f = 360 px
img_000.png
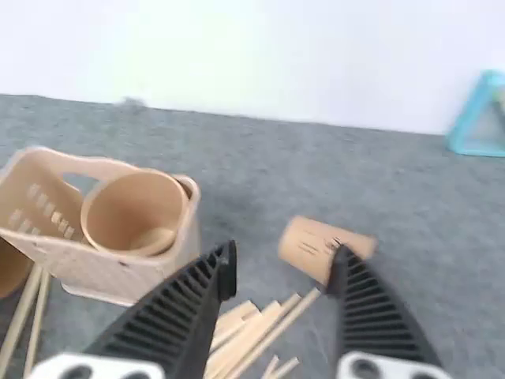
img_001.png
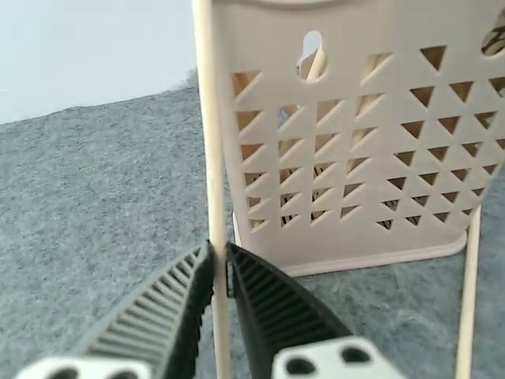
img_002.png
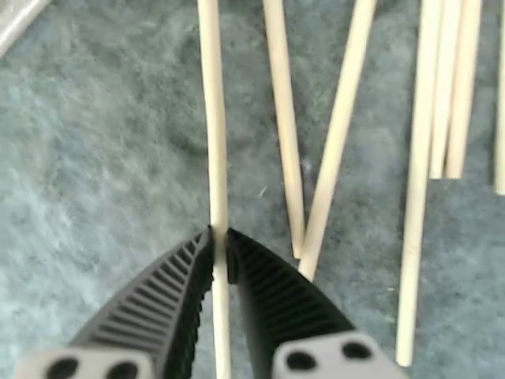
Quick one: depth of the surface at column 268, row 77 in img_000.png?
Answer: around 513 mm
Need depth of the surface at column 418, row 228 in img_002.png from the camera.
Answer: around 147 mm
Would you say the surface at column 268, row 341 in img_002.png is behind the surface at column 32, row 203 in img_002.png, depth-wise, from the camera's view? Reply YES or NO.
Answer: NO
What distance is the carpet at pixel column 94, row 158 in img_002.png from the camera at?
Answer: around 145 mm
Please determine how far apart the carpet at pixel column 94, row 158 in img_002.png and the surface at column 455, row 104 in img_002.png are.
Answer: around 140 mm
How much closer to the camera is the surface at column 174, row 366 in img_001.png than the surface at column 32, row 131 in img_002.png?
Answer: 64 mm
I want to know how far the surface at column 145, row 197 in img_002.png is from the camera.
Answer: around 150 mm
